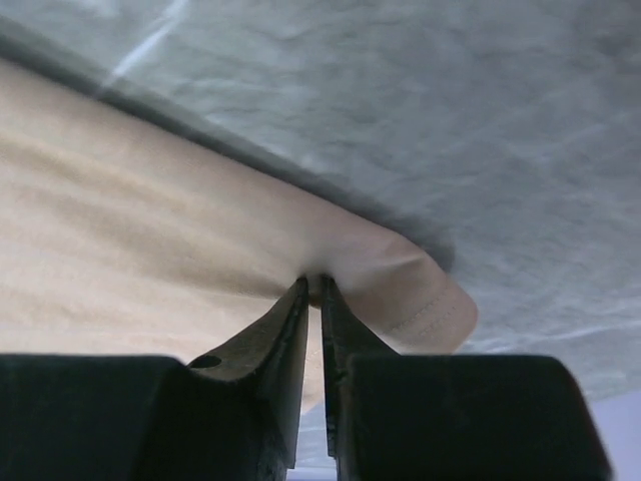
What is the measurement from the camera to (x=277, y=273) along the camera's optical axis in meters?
0.143

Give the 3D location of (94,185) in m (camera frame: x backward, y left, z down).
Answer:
(-0.105, 0.063, -0.014)

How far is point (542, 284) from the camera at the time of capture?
16.5 centimetres

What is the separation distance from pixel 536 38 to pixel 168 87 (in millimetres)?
80

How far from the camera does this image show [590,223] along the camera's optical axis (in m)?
0.135

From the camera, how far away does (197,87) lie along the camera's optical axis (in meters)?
0.087

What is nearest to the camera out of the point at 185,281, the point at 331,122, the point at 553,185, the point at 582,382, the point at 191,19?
the point at 191,19

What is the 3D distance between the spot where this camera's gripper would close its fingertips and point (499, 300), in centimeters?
8.5

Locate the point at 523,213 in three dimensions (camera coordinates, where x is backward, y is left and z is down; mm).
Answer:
(-129, -64, -8)

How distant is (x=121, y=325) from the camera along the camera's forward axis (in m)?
0.162

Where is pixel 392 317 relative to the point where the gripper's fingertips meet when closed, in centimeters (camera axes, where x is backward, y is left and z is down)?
(-1.6, -3.2, 1.5)

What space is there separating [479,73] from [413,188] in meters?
0.037

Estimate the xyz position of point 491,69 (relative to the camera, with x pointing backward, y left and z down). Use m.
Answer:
(-0.088, -0.037, -0.038)

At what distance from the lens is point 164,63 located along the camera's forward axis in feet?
0.268

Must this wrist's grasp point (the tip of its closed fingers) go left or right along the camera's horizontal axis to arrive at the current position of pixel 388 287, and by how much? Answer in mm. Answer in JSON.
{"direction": "right", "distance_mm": 28}

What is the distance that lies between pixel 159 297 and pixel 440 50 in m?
0.125

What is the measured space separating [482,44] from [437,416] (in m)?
0.080

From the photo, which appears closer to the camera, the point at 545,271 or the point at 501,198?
the point at 501,198

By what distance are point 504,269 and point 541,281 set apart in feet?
0.076

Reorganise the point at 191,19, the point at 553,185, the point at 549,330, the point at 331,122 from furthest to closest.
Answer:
the point at 549,330
the point at 553,185
the point at 331,122
the point at 191,19

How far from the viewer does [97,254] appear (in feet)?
0.418

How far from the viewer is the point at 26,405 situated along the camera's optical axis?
0.104 feet

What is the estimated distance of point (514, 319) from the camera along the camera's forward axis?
189 millimetres

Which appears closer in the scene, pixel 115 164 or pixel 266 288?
pixel 115 164

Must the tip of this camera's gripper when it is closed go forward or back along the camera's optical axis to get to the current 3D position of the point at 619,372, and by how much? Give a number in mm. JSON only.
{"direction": "forward", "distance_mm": 117}

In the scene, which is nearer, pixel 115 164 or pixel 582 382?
pixel 115 164

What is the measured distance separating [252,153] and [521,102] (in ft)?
0.223
